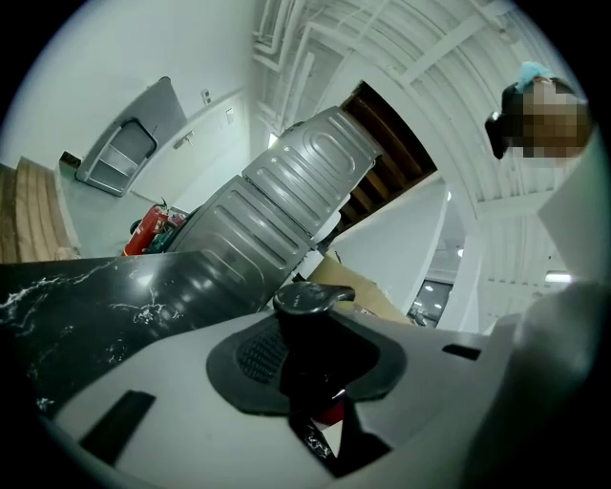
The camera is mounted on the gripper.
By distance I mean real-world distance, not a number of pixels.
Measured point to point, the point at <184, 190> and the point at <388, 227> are 316.6 centimetres apart.
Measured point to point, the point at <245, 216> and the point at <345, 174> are 58.4 centimetres apart.
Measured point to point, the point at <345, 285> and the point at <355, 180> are 59.7 centimetres apart.
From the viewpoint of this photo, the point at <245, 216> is 61.3 centimetres away.
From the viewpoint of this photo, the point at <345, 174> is 76.4 centimetres away.
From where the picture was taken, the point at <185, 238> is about 52.7 centimetres away.
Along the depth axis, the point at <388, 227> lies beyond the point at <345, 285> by 99.7 centimetres.
